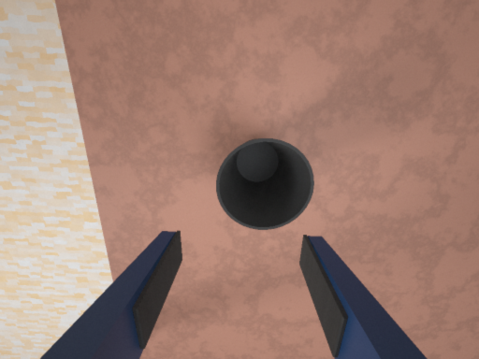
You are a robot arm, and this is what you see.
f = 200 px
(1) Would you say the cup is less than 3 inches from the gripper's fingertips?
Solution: no
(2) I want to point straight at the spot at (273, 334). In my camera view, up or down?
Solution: down
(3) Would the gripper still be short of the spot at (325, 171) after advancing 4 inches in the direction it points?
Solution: yes
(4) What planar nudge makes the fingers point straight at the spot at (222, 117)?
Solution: left: 1.1 inches, up: 2.3 inches
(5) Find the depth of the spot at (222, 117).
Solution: ~10.4 inches
